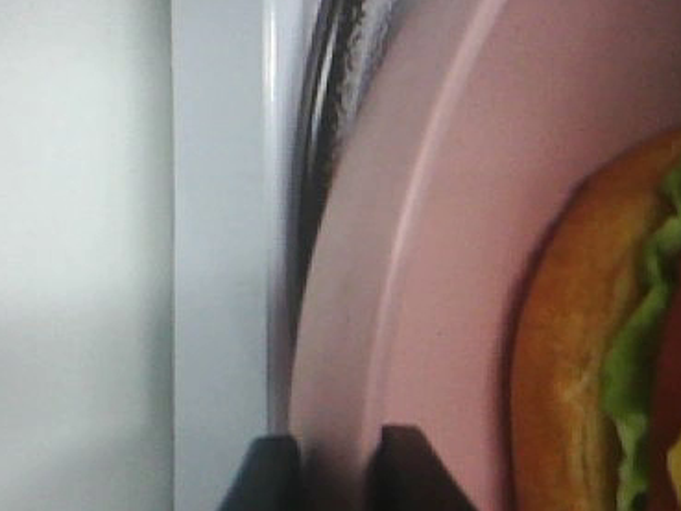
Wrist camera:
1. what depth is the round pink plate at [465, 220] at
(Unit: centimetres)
16.3 centimetres
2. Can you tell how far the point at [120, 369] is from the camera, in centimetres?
17.6 centimetres
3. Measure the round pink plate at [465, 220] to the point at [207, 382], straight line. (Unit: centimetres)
5.4 centimetres
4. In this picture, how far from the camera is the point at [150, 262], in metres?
0.179 metres
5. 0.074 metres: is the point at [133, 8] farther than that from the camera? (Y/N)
Y
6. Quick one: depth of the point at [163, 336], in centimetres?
18.2 centimetres
